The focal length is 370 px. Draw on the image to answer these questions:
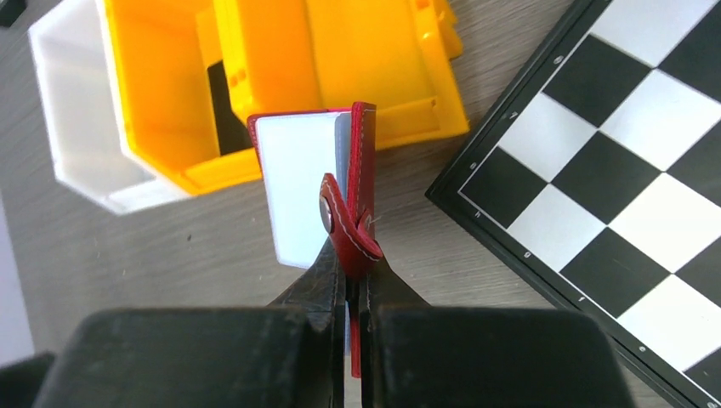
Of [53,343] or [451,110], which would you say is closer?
[451,110]

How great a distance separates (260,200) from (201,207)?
7.8cm

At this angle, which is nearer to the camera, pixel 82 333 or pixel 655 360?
pixel 82 333

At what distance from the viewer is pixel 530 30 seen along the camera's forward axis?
0.216 meters

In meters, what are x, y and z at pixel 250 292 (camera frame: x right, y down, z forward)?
(-0.104, 0.082, 0.341)

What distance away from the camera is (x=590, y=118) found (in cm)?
18.9

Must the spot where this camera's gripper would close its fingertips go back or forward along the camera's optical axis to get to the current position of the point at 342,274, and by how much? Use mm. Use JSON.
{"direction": "back", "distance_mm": 48}

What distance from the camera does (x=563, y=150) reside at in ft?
0.644

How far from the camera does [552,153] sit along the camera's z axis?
0.199m

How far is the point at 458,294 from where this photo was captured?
0.250 metres

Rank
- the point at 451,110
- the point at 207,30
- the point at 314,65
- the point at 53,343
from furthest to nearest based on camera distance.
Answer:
the point at 53,343, the point at 207,30, the point at 314,65, the point at 451,110

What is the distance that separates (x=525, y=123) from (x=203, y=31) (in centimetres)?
29.1

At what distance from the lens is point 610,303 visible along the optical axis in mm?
192

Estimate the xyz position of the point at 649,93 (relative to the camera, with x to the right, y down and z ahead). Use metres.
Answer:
(0.139, -0.054, 0.177)

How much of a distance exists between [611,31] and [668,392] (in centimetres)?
18.4

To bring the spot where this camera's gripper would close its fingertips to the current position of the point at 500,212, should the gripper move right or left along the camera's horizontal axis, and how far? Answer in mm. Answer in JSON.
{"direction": "right", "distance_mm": 84}

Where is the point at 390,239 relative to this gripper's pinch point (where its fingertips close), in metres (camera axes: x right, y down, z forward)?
(0.024, 0.008, 0.120)

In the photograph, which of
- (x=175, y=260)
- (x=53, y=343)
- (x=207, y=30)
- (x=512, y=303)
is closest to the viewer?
(x=512, y=303)

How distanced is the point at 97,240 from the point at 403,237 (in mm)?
411

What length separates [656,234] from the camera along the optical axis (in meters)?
0.180

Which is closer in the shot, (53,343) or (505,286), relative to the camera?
(505,286)

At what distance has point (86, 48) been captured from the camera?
349 millimetres

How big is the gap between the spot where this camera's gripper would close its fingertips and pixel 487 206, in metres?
0.104

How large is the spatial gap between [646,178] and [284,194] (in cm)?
19.2

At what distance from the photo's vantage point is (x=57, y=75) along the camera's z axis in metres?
0.339

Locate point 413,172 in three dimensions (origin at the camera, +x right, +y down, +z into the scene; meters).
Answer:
(0.036, -0.023, 0.257)

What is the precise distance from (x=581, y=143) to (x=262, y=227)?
25.0cm
